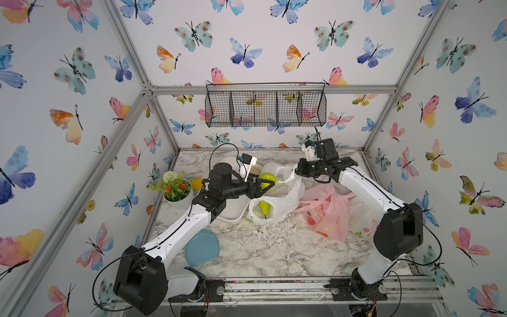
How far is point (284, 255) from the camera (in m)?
0.843
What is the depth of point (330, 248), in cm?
85.7
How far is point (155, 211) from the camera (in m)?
1.022
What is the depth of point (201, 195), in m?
0.607
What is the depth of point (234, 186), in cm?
65.8
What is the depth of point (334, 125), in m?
1.150
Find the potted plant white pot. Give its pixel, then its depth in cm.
(177, 191), 85.4 cm
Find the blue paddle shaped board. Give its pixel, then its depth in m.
(209, 245), 0.862 m
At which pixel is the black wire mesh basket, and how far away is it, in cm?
(222, 105), 100.1 cm
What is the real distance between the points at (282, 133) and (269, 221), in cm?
58.3
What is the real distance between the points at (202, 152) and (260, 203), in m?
0.551
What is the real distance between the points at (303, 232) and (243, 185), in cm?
41.6
